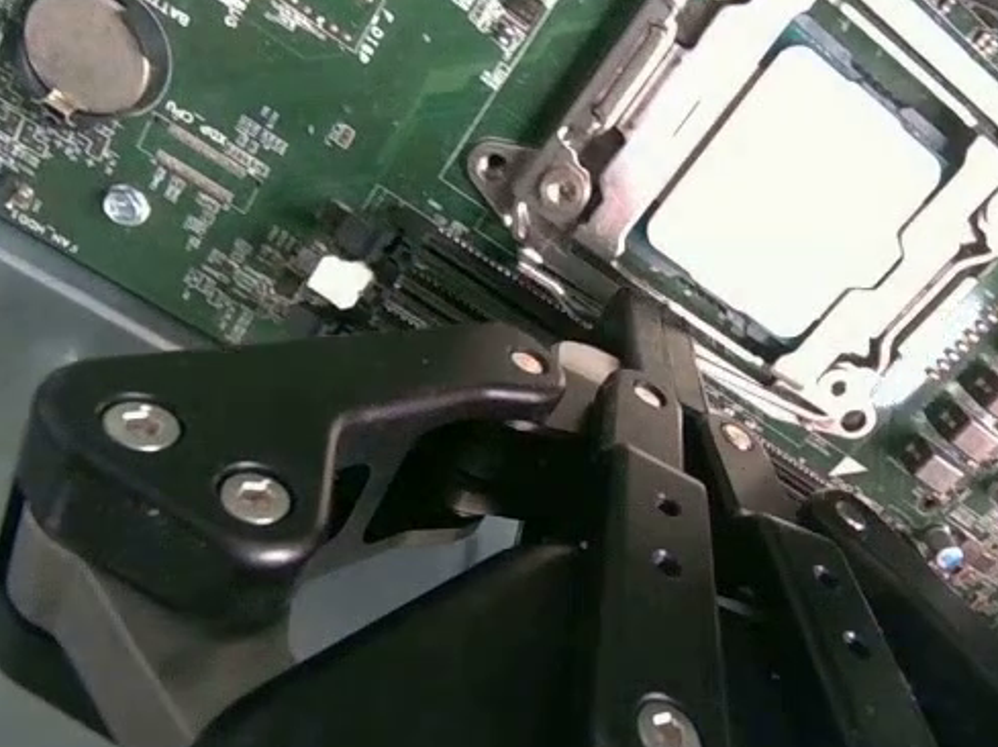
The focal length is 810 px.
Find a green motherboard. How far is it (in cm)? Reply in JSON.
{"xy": [337, 80], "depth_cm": 14.5}
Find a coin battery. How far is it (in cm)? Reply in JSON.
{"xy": [88, 50], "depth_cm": 13.6}
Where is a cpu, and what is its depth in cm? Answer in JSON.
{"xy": [801, 182], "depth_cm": 14.8}
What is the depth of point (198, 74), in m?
0.144
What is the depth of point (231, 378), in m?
0.081
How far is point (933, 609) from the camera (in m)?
0.104
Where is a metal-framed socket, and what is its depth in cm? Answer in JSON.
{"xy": [543, 182], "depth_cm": 14.8}
